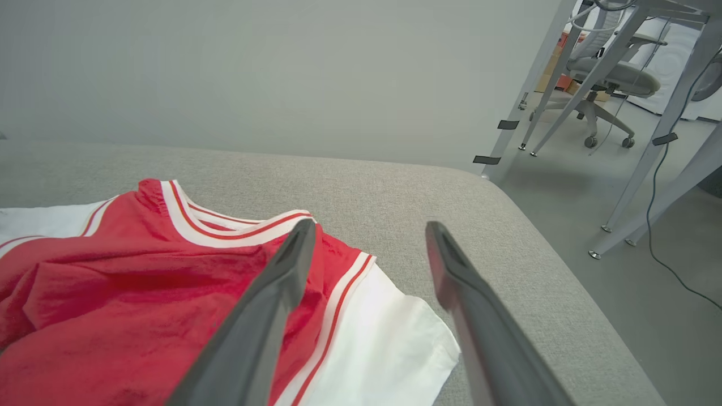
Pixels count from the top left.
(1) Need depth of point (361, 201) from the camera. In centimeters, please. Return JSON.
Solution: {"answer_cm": 34.5}
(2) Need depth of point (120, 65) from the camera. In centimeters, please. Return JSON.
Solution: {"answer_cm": 50.8}
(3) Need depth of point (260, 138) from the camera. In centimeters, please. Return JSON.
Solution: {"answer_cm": 61.3}
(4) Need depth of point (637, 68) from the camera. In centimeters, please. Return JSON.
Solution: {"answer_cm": 152.1}
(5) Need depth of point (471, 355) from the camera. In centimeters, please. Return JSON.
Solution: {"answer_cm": 6.6}
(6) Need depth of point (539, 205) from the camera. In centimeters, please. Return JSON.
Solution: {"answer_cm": 118.2}
